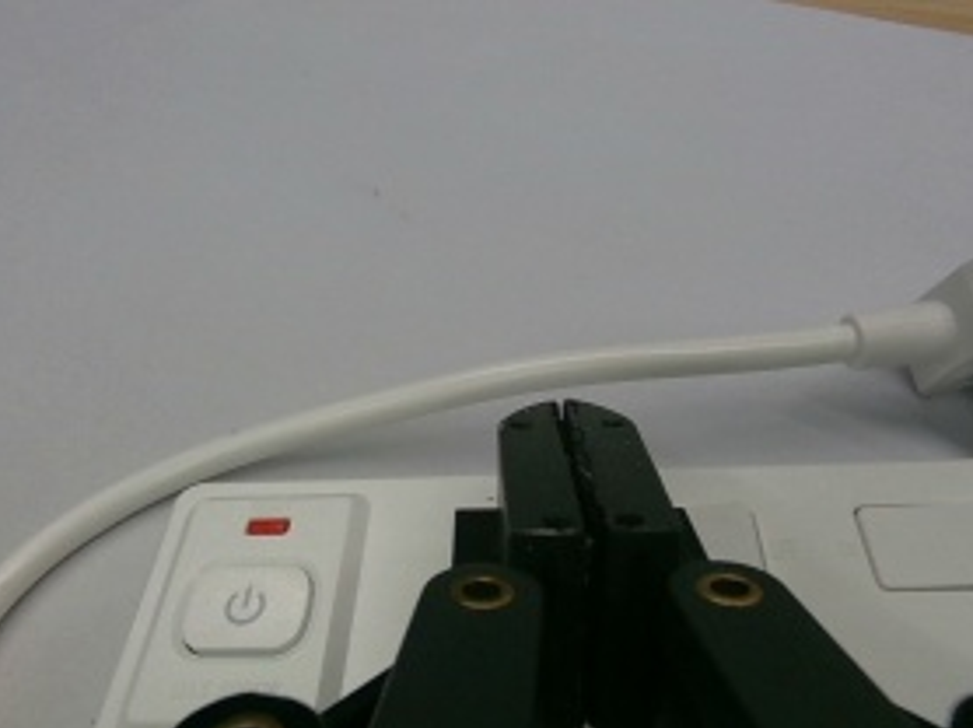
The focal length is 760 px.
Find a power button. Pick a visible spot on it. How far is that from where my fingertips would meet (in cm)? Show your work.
Where the fingertips would meet: pixel (555, 463), depth ≈ 11.2 cm
Power button: pixel (246, 614), depth ≈ 10.6 cm
Ahead = object depth - fingertip depth = 10.6 - 11.2 = -0.6 cm
Right of the fingertips ≈ -4.4 cm
Down from the fingertips ≈ 2.1 cm
Distance = √(ahead² + right² + down²) = √((-0.6)² + (-4.4)² + 2.1²) = 4.9 cm
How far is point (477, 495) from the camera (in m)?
0.11
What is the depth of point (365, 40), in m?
0.30
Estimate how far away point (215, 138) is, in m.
0.26
